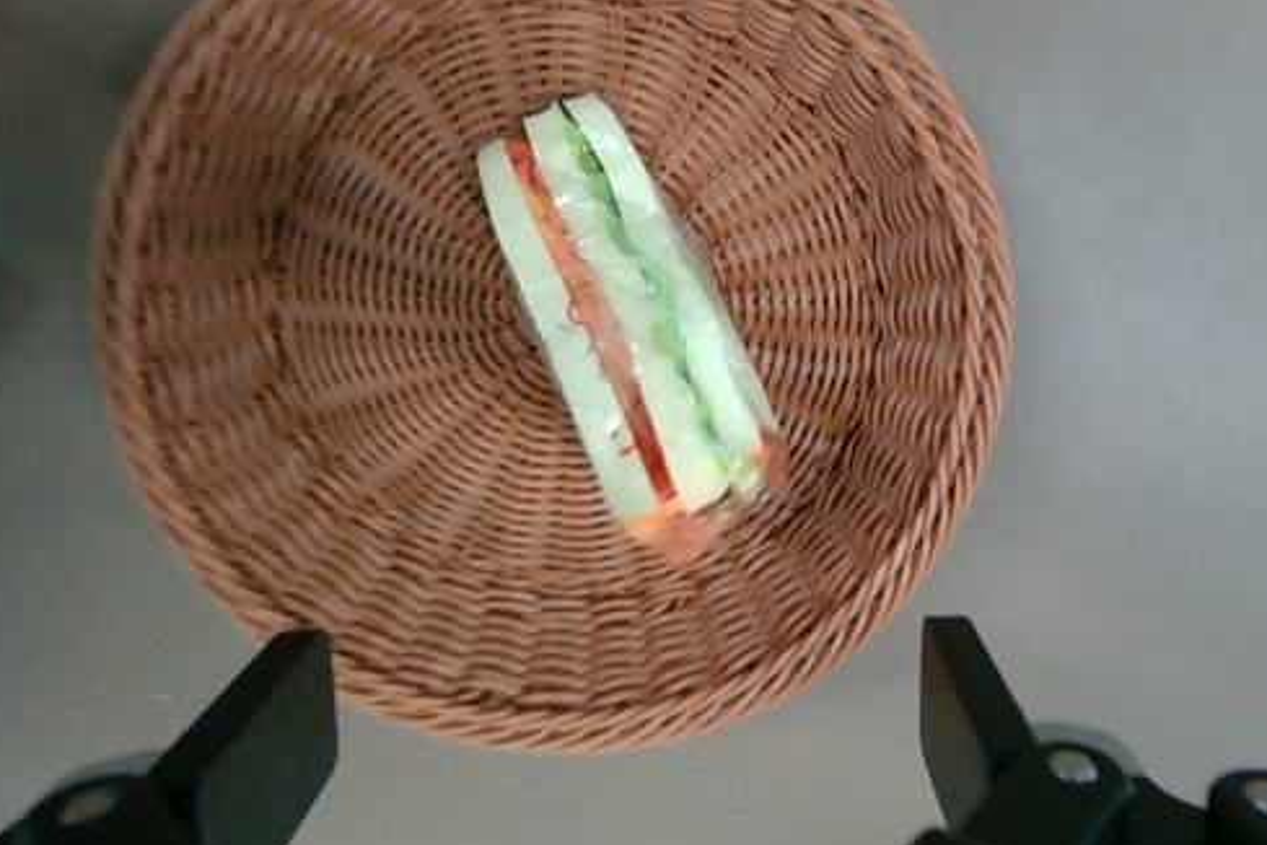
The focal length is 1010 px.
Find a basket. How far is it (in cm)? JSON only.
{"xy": [278, 307], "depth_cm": 35.7}
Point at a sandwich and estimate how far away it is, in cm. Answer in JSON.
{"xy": [630, 322], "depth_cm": 27.4}
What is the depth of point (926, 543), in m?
0.33
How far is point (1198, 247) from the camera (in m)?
0.38
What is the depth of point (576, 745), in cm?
34.3
